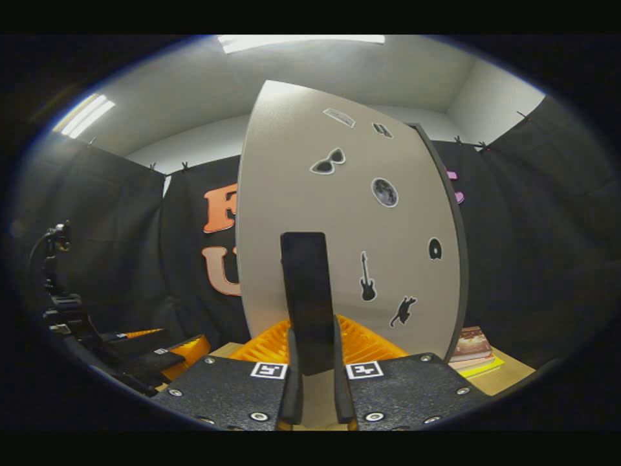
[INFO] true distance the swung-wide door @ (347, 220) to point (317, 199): 32 millimeters
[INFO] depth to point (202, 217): 731 millimeters
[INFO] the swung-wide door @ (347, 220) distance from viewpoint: 163 millimeters
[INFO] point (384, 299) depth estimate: 160 millimeters
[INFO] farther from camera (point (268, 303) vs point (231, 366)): point (268, 303)
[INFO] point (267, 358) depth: 76 millimeters
